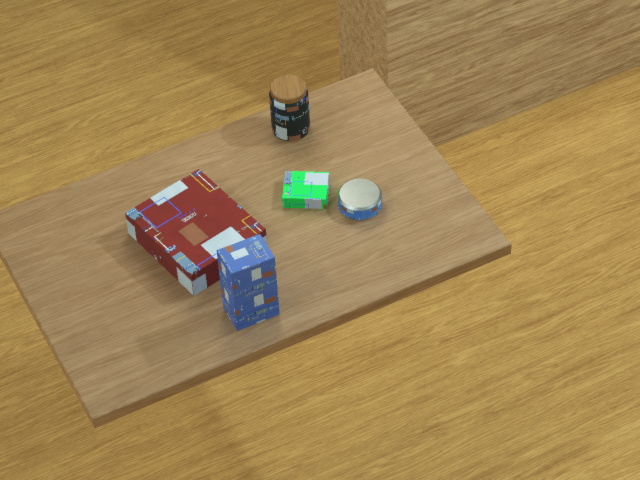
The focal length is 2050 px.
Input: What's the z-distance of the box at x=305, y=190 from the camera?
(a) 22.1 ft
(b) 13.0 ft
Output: b
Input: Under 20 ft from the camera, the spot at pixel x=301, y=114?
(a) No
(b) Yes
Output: b
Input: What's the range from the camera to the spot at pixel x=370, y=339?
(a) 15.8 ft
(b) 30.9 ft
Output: a
